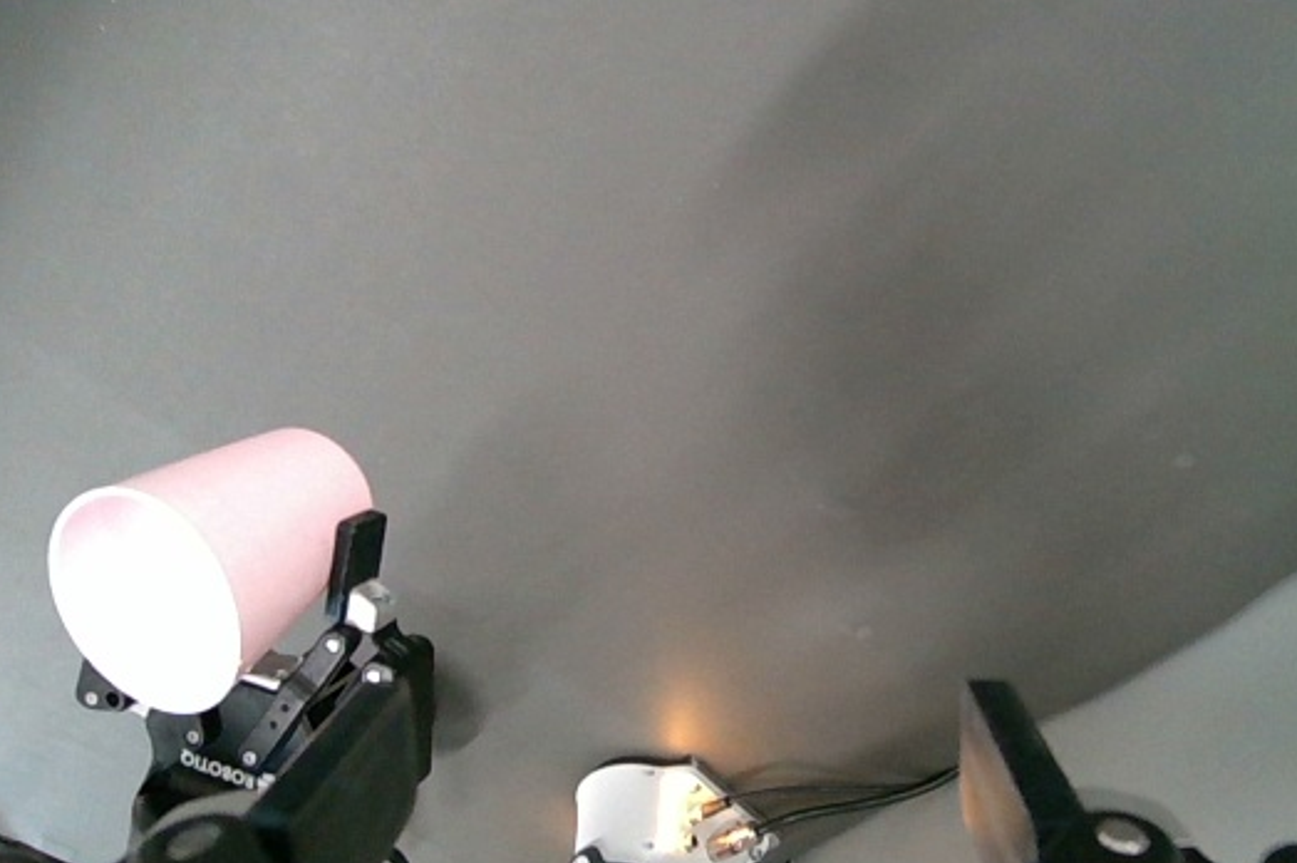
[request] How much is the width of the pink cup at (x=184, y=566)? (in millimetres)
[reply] about 69 millimetres
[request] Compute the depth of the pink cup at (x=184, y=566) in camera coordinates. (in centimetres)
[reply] about 31.3 centimetres
